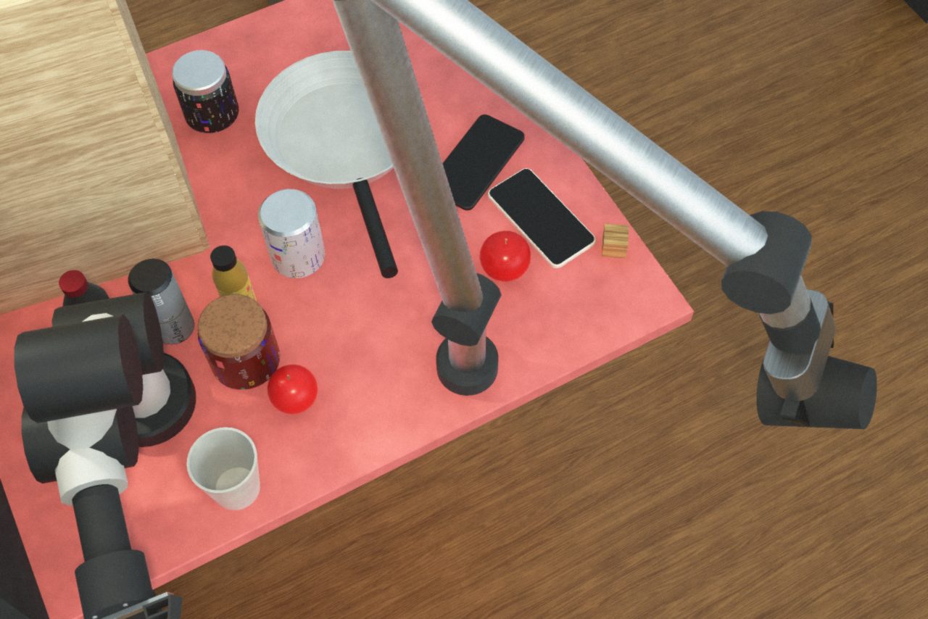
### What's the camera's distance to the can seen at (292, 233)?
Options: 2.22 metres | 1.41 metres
1.41 metres

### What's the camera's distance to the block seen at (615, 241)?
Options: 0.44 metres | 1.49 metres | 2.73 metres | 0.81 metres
1.49 metres

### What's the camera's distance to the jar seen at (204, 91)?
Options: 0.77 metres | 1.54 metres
1.54 metres

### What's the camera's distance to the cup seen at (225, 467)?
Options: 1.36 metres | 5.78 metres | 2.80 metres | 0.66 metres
1.36 metres

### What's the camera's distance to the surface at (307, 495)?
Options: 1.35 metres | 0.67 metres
1.35 metres

